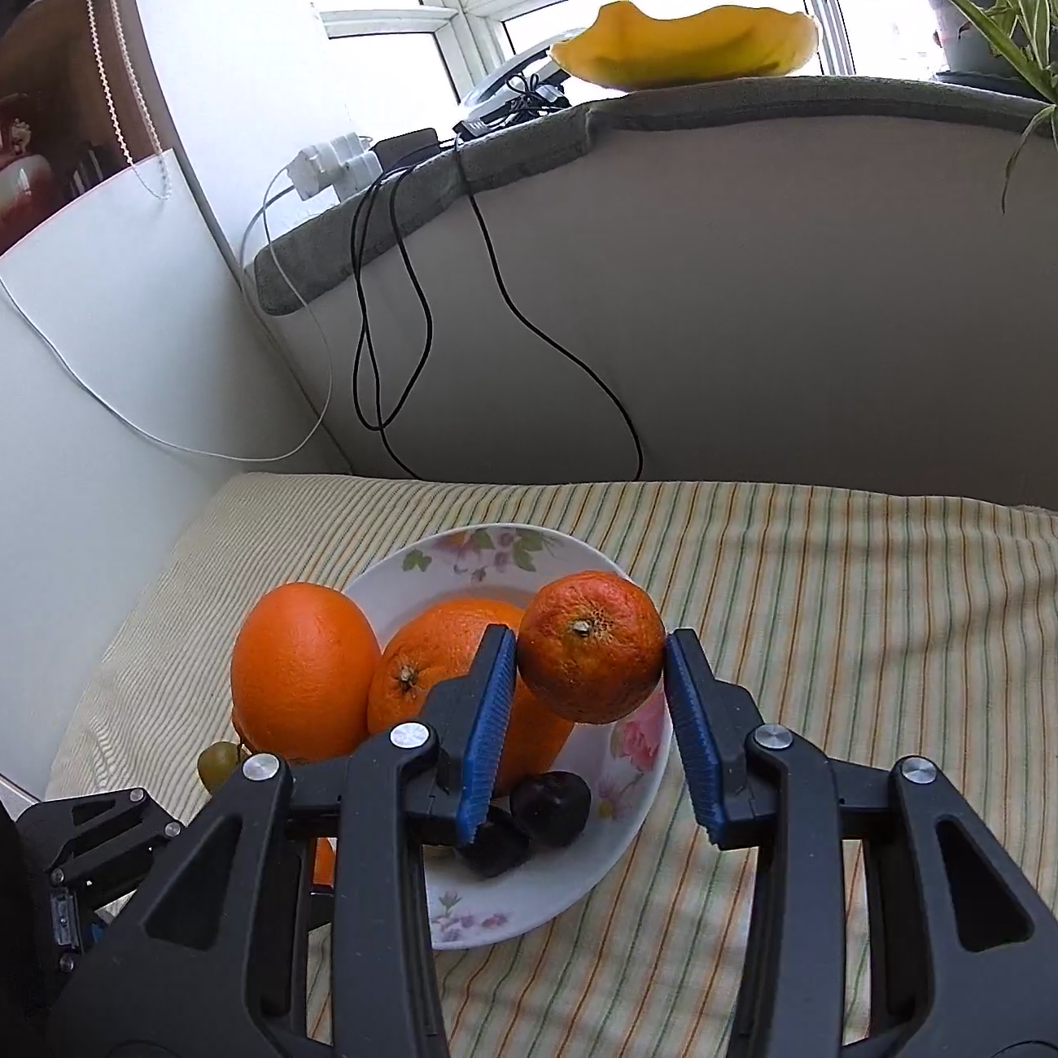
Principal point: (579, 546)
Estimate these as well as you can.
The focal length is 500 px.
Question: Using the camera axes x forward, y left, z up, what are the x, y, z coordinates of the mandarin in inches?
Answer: [4.3, -0.1, -1.2]

